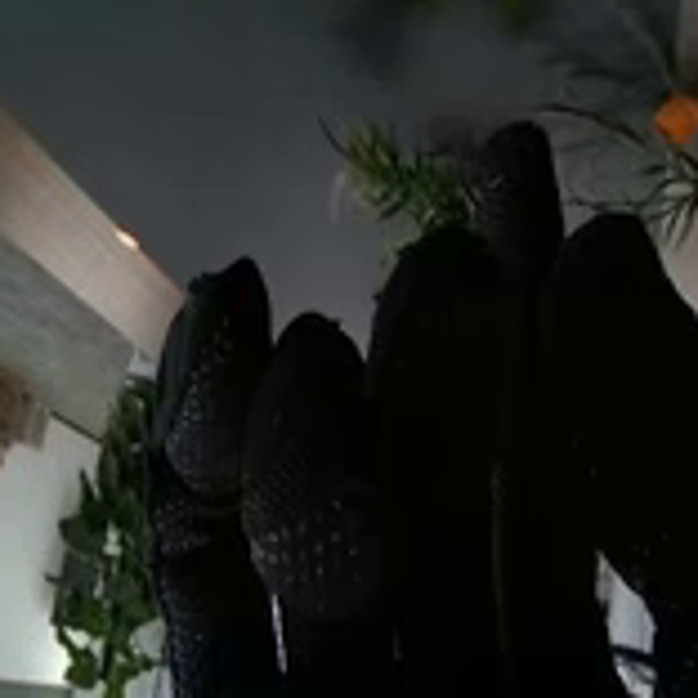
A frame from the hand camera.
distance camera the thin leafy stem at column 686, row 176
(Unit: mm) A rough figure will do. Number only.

152

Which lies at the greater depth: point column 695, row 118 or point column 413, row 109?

point column 413, row 109

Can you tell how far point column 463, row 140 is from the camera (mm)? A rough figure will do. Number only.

174

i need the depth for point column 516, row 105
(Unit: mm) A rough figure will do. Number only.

155

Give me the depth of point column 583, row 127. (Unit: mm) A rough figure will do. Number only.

153

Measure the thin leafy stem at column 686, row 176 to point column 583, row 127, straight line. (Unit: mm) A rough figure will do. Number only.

34

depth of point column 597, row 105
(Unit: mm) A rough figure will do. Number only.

146

